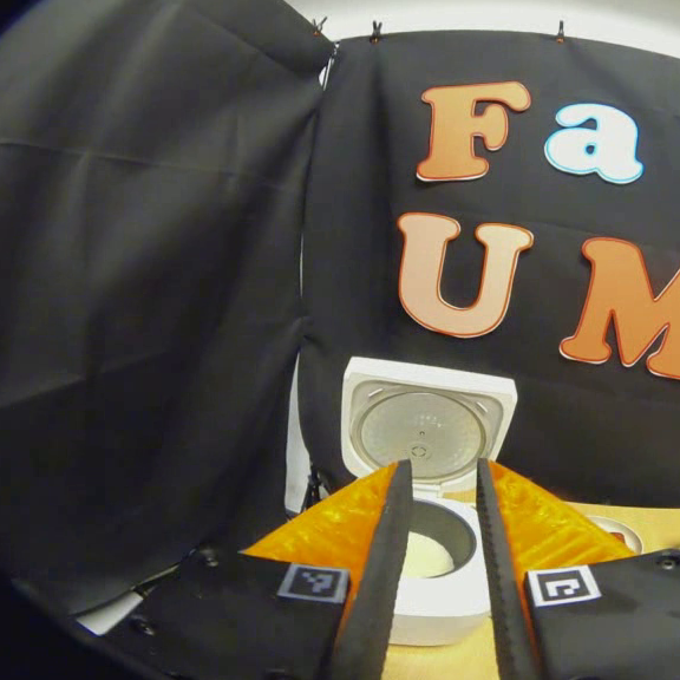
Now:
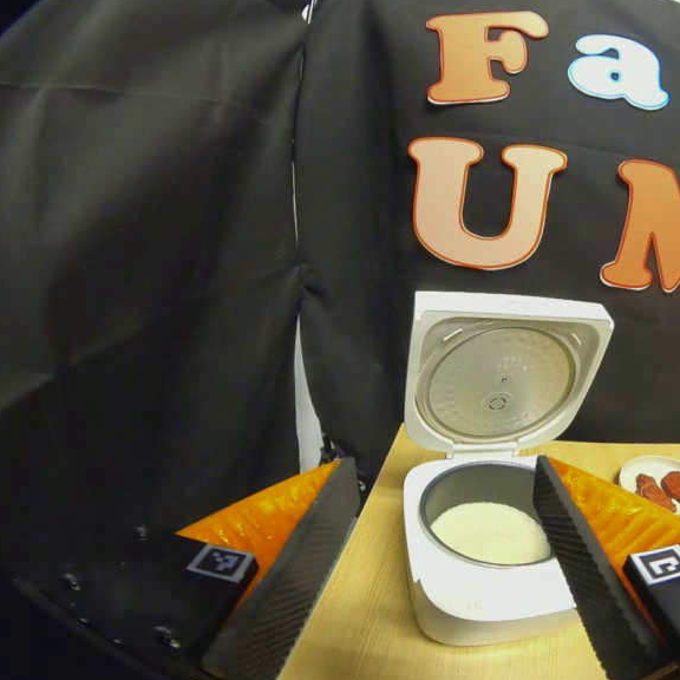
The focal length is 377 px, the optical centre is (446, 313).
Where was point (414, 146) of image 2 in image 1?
[403, 220]
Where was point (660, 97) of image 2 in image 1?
[634, 169]
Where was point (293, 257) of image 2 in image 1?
[296, 308]
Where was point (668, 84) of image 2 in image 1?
[644, 154]
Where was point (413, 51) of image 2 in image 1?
[409, 123]
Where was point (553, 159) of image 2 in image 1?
[520, 238]
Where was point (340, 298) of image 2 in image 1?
[333, 347]
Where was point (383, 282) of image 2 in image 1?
[372, 338]
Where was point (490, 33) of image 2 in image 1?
[476, 107]
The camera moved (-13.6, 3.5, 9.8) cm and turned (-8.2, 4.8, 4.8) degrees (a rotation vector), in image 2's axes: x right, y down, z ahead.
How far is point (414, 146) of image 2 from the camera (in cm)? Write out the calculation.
Same point in image 1: (403, 220)
Lens distortion: too large to triangulate
Estimated depth ≈ 74.2 cm
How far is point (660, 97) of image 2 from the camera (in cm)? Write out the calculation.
Same point in image 1: (634, 169)
Lens distortion: too large to triangulate
Estimated depth ≈ 59.5 cm
